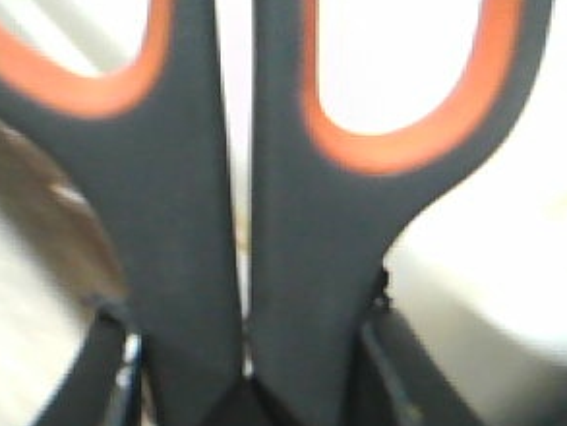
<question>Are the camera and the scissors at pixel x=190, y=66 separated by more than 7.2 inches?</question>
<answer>no</answer>
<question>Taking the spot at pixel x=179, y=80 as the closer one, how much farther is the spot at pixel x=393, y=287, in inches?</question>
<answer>about 3.7 inches</answer>
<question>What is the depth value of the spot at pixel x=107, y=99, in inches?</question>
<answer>about 3.9 inches</answer>
